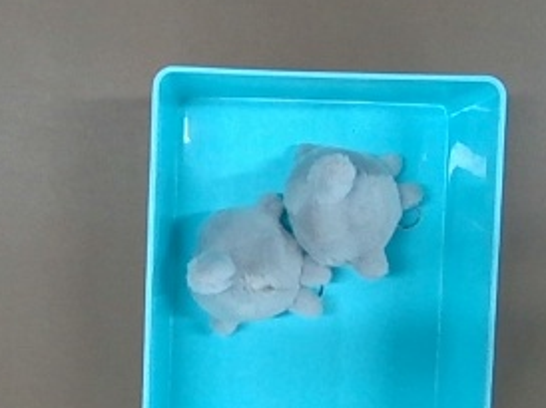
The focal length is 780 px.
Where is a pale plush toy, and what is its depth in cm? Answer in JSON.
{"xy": [252, 273], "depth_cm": 56.2}
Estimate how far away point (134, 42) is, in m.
0.631
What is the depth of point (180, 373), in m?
0.639
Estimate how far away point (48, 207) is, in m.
0.637
